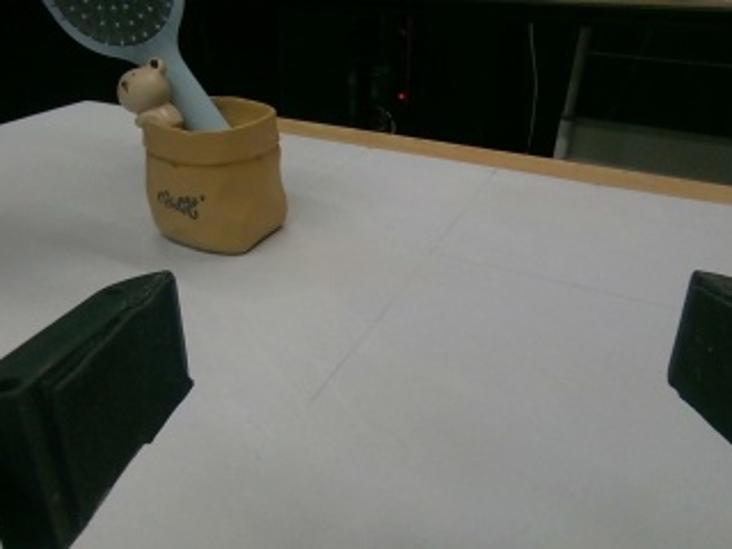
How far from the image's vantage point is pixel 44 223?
347 mm

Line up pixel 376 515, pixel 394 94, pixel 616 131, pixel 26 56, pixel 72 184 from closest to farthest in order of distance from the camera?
pixel 376 515, pixel 72 184, pixel 26 56, pixel 616 131, pixel 394 94

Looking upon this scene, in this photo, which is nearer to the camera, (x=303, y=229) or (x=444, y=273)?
(x=444, y=273)

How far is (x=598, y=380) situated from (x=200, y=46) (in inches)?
54.77

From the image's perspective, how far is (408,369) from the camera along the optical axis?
0.219 metres

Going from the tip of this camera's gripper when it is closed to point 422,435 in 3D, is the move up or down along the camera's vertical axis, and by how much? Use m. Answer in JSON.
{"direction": "down", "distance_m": 0.055}

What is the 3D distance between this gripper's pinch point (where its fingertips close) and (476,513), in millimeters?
90

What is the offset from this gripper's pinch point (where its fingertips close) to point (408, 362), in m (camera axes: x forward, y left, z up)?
(0.110, -0.006, -0.033)

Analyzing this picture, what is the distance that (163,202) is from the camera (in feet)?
0.979

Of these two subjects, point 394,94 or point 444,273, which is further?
point 394,94

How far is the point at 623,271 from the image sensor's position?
27.6cm

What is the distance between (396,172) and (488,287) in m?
0.173

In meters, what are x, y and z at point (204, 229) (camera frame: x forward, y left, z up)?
(0.293, 0.093, 0.026)

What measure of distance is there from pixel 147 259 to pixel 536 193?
10.71 inches

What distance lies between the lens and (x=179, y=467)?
0.181 m

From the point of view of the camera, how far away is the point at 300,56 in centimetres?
144.0

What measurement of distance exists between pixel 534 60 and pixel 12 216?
1547 millimetres

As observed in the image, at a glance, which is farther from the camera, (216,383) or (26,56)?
(26,56)

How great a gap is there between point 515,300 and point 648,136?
4.980 feet

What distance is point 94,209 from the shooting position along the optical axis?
0.364 m

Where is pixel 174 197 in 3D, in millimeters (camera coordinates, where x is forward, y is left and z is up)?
(289, 109, 44)

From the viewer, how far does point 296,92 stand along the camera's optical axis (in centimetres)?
146.8

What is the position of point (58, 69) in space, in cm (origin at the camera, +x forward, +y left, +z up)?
(122.3, 74.1, 49.5)

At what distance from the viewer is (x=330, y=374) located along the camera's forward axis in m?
0.218

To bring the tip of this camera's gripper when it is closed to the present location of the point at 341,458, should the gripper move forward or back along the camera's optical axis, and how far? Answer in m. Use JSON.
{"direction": "forward", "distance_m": 0.070}

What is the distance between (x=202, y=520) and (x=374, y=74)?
196.7cm

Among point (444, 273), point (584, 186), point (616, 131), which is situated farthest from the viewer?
point (616, 131)
